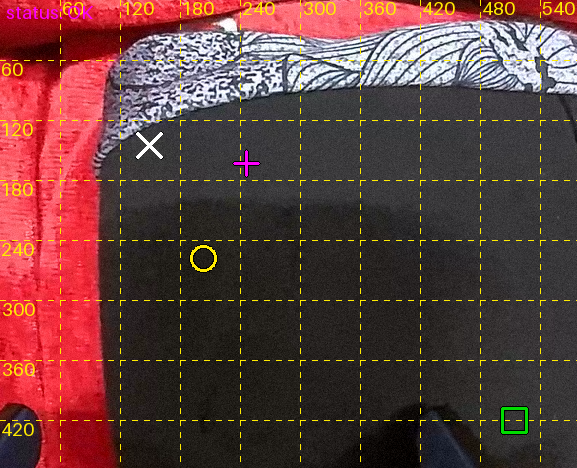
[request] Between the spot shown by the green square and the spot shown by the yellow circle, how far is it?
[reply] 9.6 centimetres.
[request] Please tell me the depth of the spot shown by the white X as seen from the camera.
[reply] 11.7 centimetres.
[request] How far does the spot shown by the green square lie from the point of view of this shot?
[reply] 10.9 centimetres.
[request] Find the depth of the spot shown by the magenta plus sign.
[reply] 11.5 centimetres.
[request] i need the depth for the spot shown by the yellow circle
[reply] 11.0 centimetres.
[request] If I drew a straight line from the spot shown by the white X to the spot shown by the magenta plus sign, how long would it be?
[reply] 2.7 centimetres.
